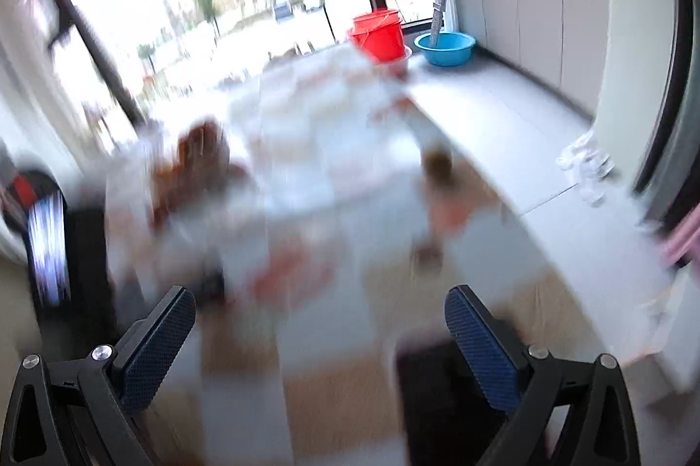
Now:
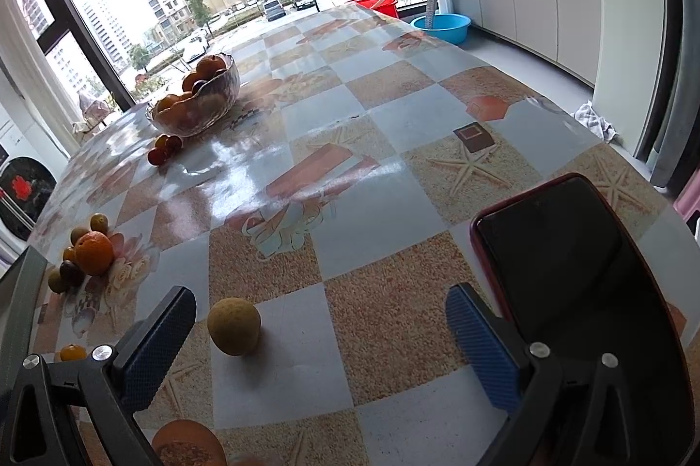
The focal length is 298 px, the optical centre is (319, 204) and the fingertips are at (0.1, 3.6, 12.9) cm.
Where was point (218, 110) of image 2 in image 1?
[213, 176]
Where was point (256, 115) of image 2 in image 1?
[243, 187]
